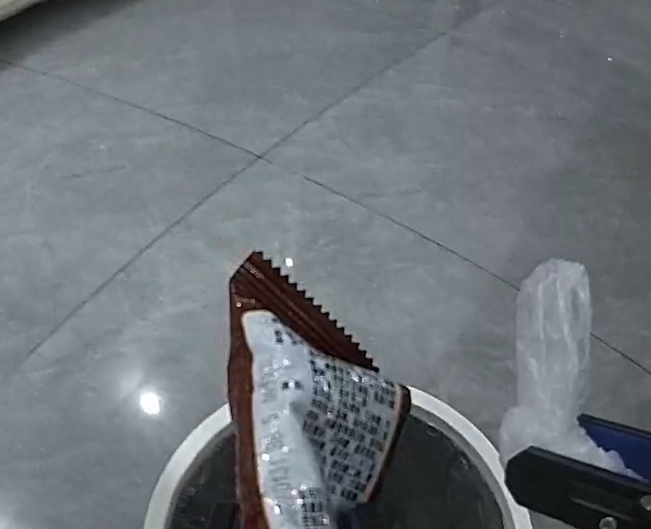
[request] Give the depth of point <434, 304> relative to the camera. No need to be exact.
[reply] About 31 in.
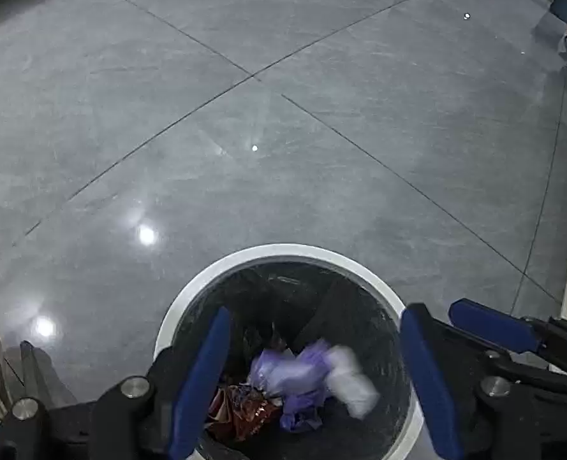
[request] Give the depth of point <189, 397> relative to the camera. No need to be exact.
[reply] About 3 in.
